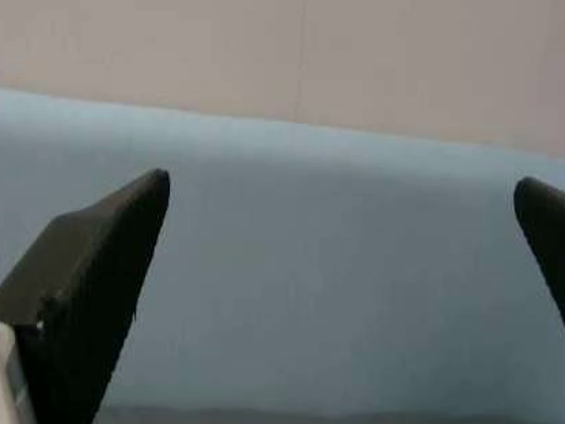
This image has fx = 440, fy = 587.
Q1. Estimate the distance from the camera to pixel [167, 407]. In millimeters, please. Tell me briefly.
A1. 807 mm or so.

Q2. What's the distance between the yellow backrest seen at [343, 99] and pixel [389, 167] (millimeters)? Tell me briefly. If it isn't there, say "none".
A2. none

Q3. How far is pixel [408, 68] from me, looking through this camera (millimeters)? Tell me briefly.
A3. I'd estimate 770 mm.

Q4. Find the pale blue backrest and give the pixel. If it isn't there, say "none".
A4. [336, 269]

